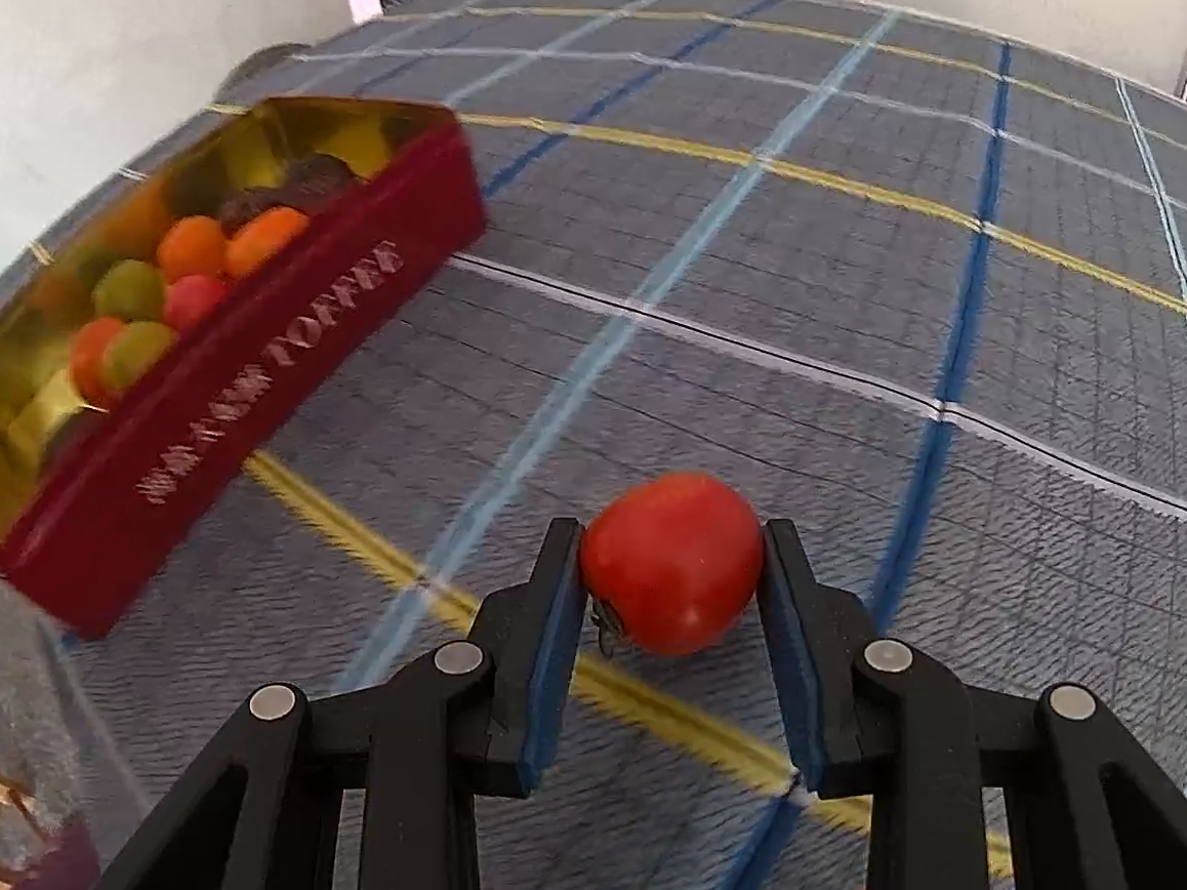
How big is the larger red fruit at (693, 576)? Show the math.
Physical span ≈ 2.8 cm
Edges: (623, 494), (732, 621)
Span in the image = sqrt((732 - 623)^2 + (621 - 494)^2) = 167 px
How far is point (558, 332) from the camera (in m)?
0.203
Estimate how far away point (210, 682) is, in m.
0.122
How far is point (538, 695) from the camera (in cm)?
7.0
